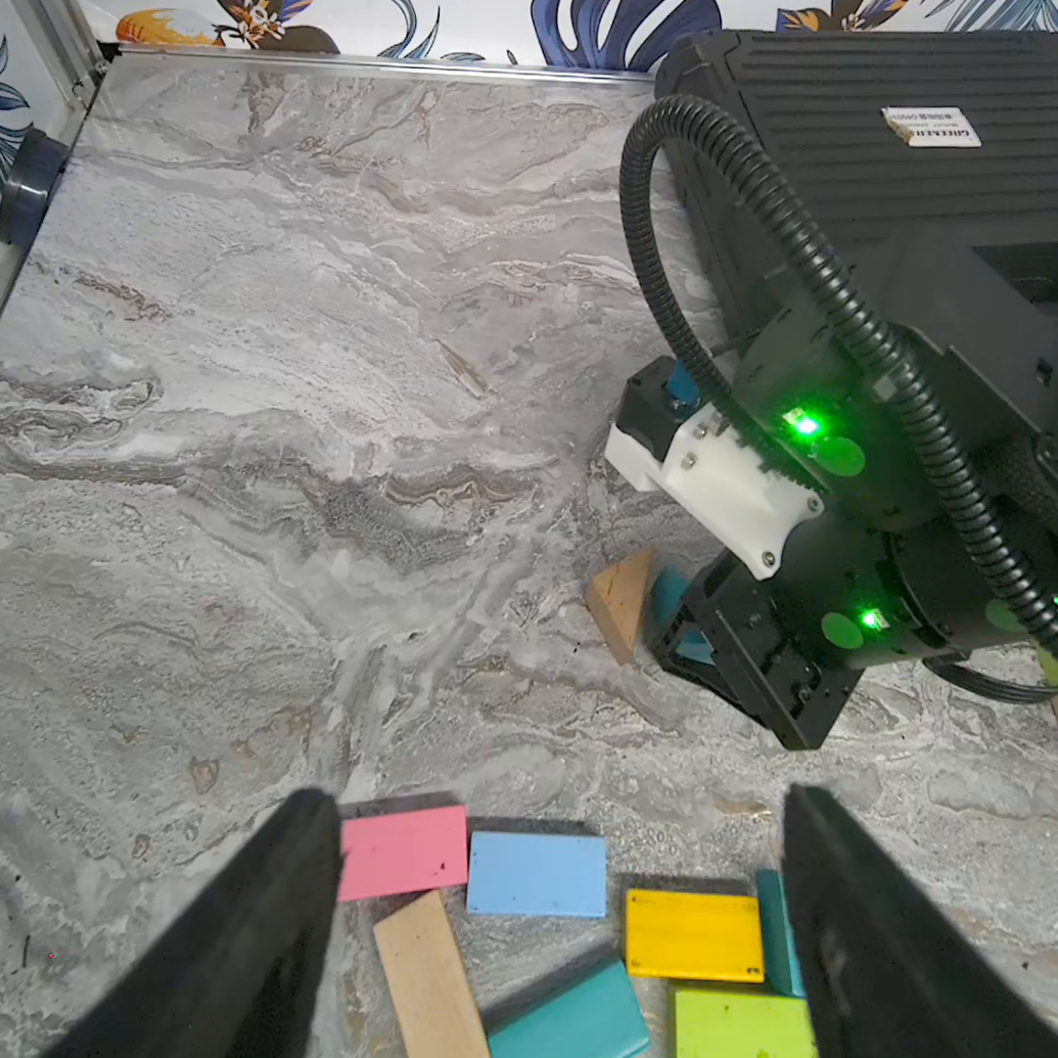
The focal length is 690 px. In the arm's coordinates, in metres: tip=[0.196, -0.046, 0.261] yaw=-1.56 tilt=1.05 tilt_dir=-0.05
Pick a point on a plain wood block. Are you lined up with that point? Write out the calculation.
Plain wood block: pixel (430, 995)
Where the gripper would land, going straight down: (499, 884)
Gap right in the picture ≈ -0.026 m
Gap up in the picture ≈ -0.036 m
Picture right, in the arm's axes = (cos(yaw), sin(yaw)) = (cos(-1.56), sin(-1.56)) = (0.011, -1.000)
Picture up, in the arm's axes = (-sin(yaw), cos(yaw)) = (1.000, 0.011)
Move = gap right × picture right + gap up × picture up = -0.026 × (0.011, -1.000) + (-0.036) × (1.000, 0.011) = (-0.036, 0.026) m
Target = tip + move = (0.196, -0.046) + (-0.036, 0.026) = (0.160, -0.020) m
Distance to move = √((-0.036)² + 0.026²) = 0.044 m
Lined up (within 0.02 m)? 0.044 ≥ 0.02, so no
